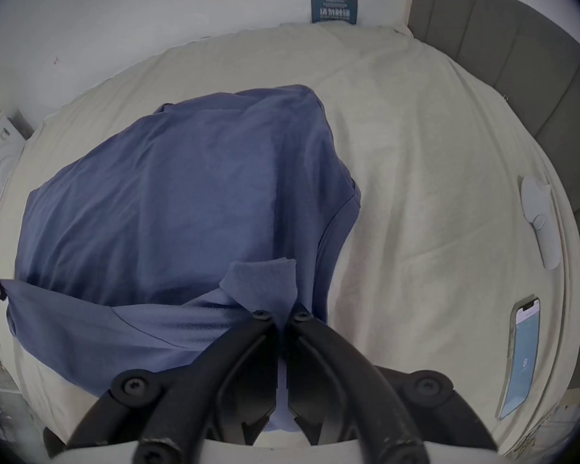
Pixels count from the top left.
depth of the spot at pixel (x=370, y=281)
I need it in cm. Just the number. 14.6
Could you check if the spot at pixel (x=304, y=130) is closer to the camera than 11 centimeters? No.
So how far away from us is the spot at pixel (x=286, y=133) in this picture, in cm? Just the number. 18.3
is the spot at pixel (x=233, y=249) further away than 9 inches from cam No.
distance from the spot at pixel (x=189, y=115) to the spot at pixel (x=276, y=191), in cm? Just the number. 15.7
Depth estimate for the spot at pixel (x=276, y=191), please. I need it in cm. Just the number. 16.7
